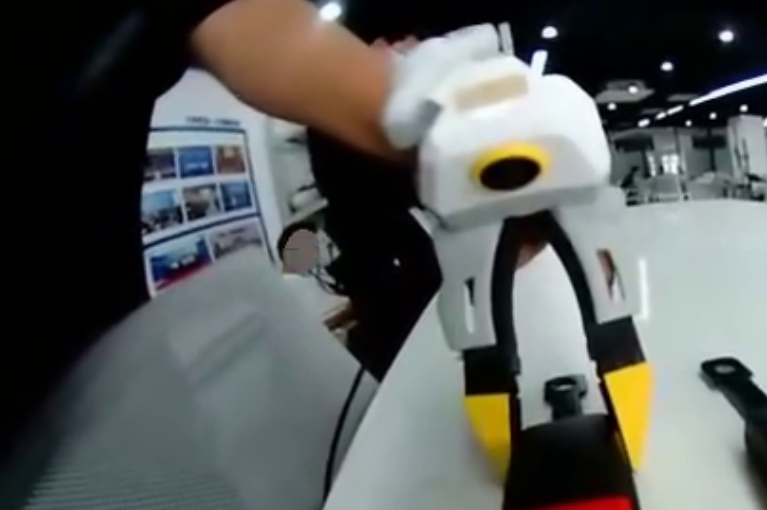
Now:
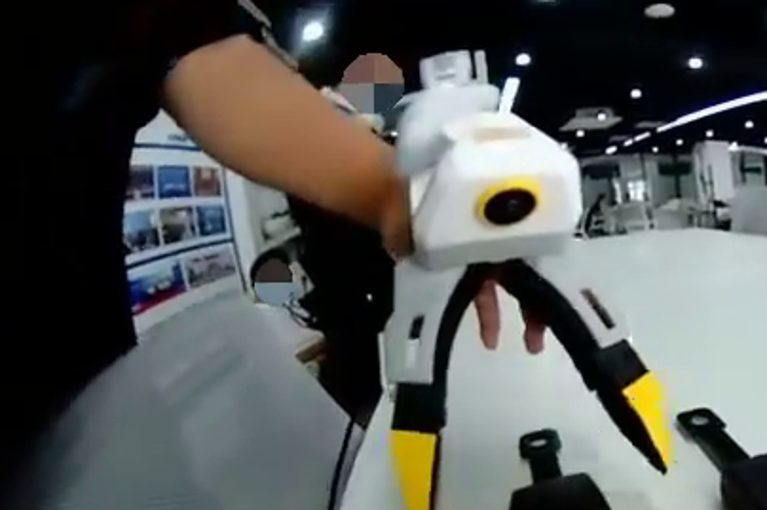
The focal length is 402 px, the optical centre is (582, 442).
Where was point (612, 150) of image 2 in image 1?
[644, 123]
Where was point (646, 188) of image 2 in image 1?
[680, 162]
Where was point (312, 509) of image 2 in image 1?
[318, 458]
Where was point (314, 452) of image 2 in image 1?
[325, 402]
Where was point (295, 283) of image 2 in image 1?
[322, 252]
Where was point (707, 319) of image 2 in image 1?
[737, 278]
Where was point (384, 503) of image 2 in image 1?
[390, 450]
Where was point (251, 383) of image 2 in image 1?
[263, 334]
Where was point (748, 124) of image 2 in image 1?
out of view
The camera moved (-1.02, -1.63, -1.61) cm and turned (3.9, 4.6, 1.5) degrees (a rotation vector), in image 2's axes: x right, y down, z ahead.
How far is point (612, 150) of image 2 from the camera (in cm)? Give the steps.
Match in image 1: (644, 123)
Lens distortion: too large to triangulate
Estimated depth ≈ 494.4 cm
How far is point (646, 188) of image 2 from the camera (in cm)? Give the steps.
Match in image 1: (680, 162)
Lens distortion: too large to triangulate
Estimated depth ≈ 515.2 cm
